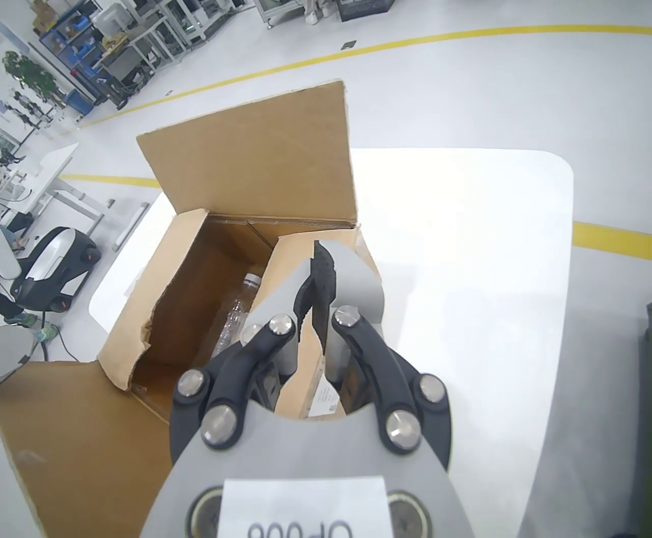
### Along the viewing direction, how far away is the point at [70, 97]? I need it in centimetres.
419 centimetres.

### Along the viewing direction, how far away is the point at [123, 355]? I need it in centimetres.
29 centimetres.

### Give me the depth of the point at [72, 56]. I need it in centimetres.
377 centimetres.

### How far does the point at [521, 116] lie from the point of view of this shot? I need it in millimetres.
1089 millimetres.

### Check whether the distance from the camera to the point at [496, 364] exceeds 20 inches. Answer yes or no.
No.

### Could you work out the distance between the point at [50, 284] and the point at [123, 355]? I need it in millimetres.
2167 millimetres.

